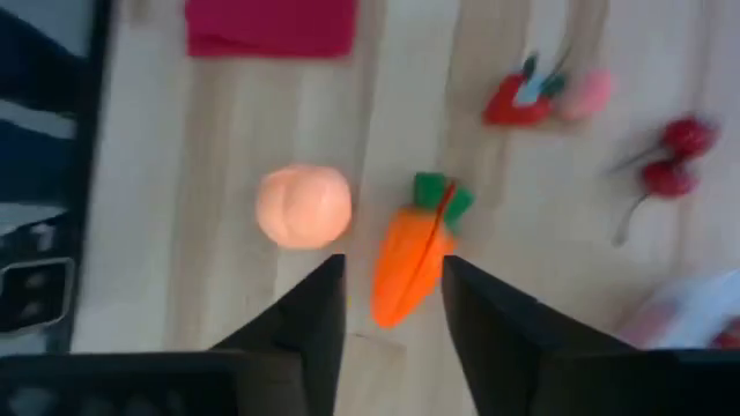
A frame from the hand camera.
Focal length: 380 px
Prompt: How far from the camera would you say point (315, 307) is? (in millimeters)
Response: 72 millimeters

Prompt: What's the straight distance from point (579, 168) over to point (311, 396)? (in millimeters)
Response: 241 millimeters

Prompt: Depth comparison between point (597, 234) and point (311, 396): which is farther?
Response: point (597, 234)

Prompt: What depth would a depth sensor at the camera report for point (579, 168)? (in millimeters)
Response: 243 millimeters

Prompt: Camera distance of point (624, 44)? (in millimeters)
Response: 232 millimeters

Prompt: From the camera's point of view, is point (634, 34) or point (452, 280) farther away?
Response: point (634, 34)

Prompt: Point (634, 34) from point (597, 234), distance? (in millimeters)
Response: 127 millimeters

